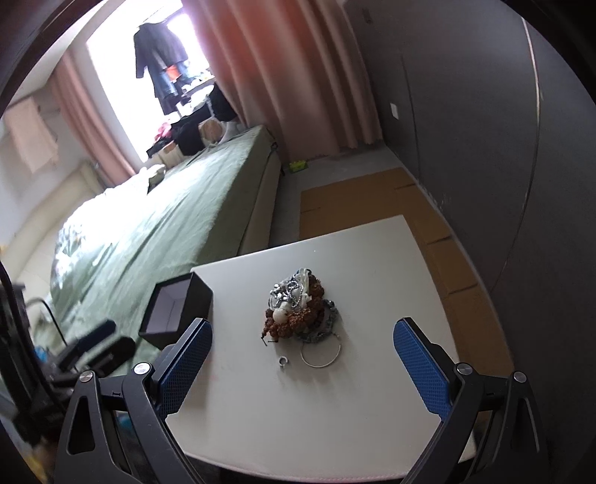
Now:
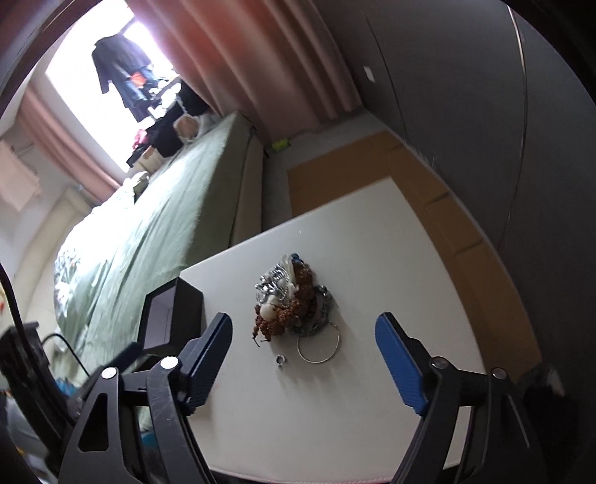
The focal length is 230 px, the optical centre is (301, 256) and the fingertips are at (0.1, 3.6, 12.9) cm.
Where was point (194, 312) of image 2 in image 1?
[202, 307]
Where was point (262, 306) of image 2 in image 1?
[275, 310]
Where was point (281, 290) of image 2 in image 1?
[294, 299]
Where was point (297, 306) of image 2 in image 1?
[308, 314]
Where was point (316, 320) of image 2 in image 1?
[321, 329]
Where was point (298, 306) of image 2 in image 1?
[308, 314]
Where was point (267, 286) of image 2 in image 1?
[281, 294]
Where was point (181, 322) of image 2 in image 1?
[189, 314]
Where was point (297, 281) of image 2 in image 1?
[310, 293]
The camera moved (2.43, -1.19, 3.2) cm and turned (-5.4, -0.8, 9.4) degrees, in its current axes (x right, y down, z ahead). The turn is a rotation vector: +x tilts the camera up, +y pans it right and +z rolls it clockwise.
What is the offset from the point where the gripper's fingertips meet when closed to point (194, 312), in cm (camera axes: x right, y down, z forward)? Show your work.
Same point in image 1: (202, 307)
Lens distortion: too large to triangulate
Depth by eye ≈ 32.8 cm
Right of the camera ≈ -17.0 cm
Down from the camera ≈ 8.9 cm
Offset = (right, down, depth) - fingertips = (-17.0, 8.9, 32.8) - (0.1, 3.6, 12.9) = (-17.1, 5.3, 19.9) cm
Between the fingers? no
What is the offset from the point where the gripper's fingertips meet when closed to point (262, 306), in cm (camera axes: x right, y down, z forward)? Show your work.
Same point in image 1: (275, 310)
Lens distortion: small
Corrected for the turn = (275, 310) rotated by (5.4, 0.8, -9.4) degrees = (286, 291)
Disparity in x = 286 - 262 = 24 px
Pixels from centre = 286 - 301 = -15 px
Depth = (focal length × move right - pixels from centre × move ahead) / disparity = (230 × 2.43 - (-15) × 3.2) / 24 = (558.9 - (-48)) / 24 = 606.9 / 24 = 25.3 cm
Right of the camera ≈ -4.4 cm
Down from the camera ≈ 5.7 cm
Offset = (right, down, depth) - fingertips = (-4.4, 5.7, 25.3) - (0.1, 3.6, 12.9) = (-4.5, 2.1, 12.4) cm
Between the fingers? no
